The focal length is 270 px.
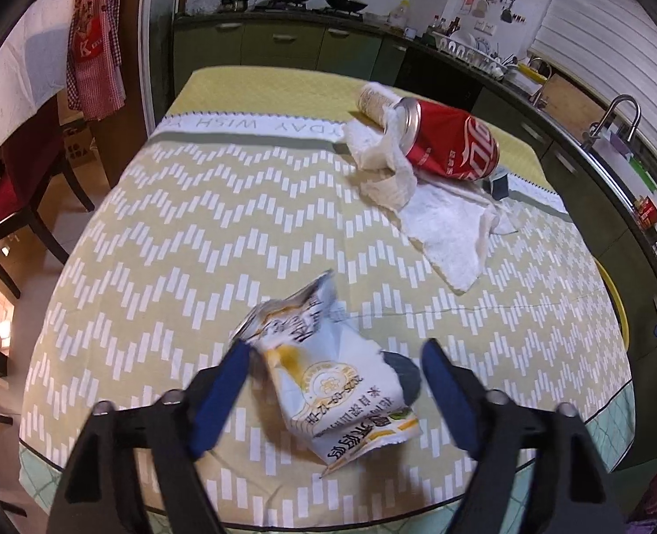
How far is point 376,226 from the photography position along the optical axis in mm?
190

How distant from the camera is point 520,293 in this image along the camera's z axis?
0.186 meters

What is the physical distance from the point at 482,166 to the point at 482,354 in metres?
0.180

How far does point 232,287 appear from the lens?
14.2 centimetres

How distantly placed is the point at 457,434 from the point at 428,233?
158 millimetres

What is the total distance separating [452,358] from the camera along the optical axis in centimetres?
14.2

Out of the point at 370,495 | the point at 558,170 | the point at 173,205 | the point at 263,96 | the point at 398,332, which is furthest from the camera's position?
the point at 558,170

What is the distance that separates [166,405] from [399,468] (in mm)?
108

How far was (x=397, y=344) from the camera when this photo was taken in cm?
14.1

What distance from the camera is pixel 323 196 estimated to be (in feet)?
0.647

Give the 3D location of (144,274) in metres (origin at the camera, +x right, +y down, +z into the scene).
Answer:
(-0.109, 0.003, 0.134)

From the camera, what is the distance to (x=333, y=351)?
10.2cm

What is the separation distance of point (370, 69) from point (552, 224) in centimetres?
169.8

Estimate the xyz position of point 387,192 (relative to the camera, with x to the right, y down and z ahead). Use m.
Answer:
(0.045, -0.057, 0.200)

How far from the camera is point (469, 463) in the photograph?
10.5 cm

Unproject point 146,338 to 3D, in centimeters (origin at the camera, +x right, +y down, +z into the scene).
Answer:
(-9.5, 3.6, 11.4)

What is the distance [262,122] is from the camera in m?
0.251

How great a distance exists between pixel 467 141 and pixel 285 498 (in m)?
0.299

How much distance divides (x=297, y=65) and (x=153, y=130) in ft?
3.107

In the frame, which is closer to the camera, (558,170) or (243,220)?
(243,220)

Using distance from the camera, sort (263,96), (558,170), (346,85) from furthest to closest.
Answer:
(558,170) → (346,85) → (263,96)

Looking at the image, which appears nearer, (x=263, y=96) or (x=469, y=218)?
(x=469, y=218)

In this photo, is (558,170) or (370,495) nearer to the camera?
(370,495)
